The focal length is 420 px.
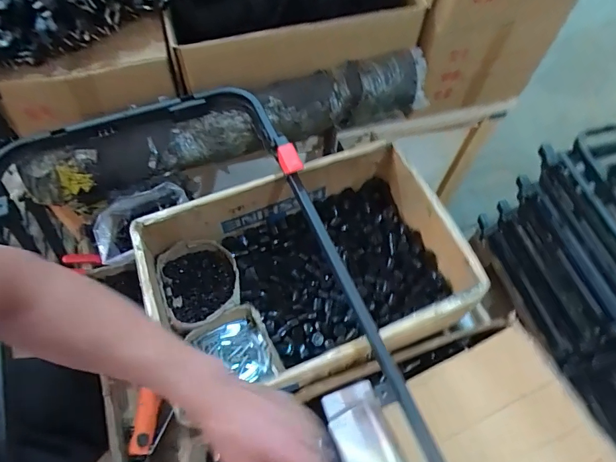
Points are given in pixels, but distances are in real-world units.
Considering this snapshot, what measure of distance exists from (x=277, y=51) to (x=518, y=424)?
0.872 meters

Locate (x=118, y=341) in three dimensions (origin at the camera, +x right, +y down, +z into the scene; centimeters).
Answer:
(-18.9, 11.1, 41.6)

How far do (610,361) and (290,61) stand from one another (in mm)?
1237

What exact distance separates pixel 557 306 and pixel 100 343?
59.30 inches

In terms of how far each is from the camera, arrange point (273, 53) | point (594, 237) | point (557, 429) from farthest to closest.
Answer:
point (594, 237), point (273, 53), point (557, 429)

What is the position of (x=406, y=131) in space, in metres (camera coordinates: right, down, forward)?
(0.271, -0.274, 1.144)

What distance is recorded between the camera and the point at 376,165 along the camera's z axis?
835 millimetres

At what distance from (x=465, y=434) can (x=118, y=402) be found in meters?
0.594

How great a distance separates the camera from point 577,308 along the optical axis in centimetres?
140.4

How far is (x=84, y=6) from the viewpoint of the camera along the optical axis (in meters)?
0.852

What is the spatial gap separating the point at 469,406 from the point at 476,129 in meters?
0.850

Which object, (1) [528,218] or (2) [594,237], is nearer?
(2) [594,237]

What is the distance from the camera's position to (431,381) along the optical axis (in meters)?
0.654

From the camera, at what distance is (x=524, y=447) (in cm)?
59.5

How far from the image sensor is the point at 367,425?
26.15 inches

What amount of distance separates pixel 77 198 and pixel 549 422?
903 millimetres

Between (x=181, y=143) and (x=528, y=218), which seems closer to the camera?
(x=181, y=143)

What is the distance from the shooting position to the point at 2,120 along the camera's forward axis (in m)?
0.845

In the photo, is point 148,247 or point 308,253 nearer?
point 148,247

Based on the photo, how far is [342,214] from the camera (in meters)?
0.891

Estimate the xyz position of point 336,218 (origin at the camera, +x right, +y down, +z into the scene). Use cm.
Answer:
(6.0, -2.6, 88.0)

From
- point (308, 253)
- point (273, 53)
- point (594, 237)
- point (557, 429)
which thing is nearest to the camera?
point (557, 429)

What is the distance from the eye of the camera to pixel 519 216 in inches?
57.45
